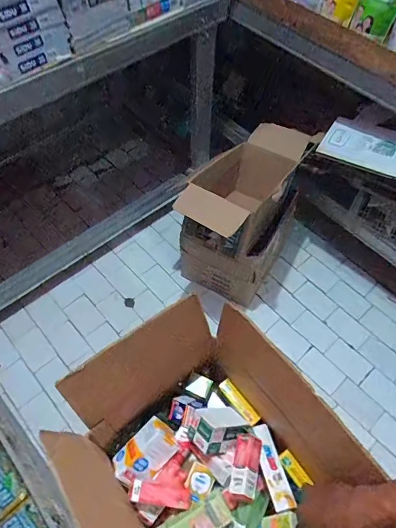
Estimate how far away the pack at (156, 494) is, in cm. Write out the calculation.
Opposite edges: (130, 489), (190, 497)
Real size ≈ 9.7 cm
Size in pixels = sqrt((190 - 130)^2 + (497 - 489)^2) = 61 px
Focal length ≈ 400 px
Depth = focal length * real size / size in pixels = 400 * 9.7 / 61 = 63.6 cm
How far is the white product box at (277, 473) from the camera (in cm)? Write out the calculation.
Opposite edges: (258, 424), (286, 511)
Real size ≈ 15.4 cm
Size in pixels = sqrt((286 - 258)^2 + (511 - 424)^2) = 91 px
Depth = focal length * real size / size in pixels = 400 * 15.4 / 91 = 67.7 cm
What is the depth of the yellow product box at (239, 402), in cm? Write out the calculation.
Opposite edges: (221, 382), (256, 424)
Real size ≈ 10.4 cm
Size in pixels = sqrt((256 - 221)^2 + (424 - 382)^2) = 55 px
Depth = focal length * real size / size in pixels = 400 * 10.4 / 55 = 75.6 cm
